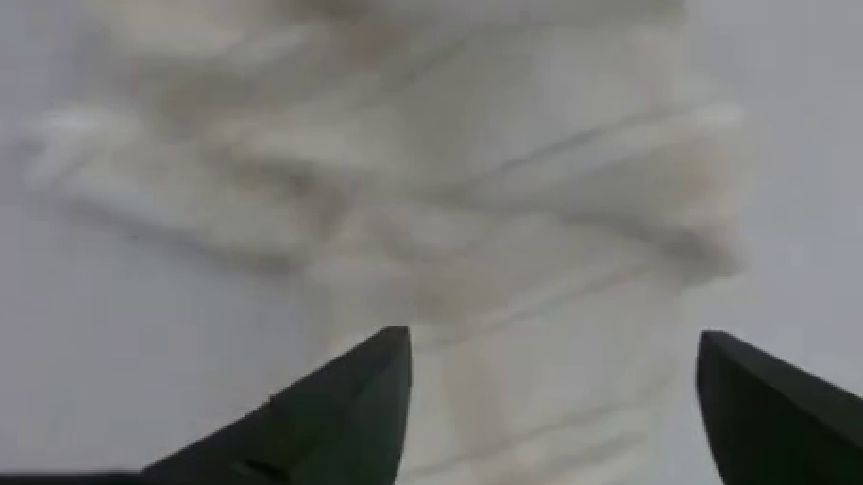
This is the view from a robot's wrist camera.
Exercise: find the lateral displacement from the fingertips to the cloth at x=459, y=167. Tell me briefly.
It comes to 1.1 inches to the left.
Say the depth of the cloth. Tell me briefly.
Looks like 9.5 inches.
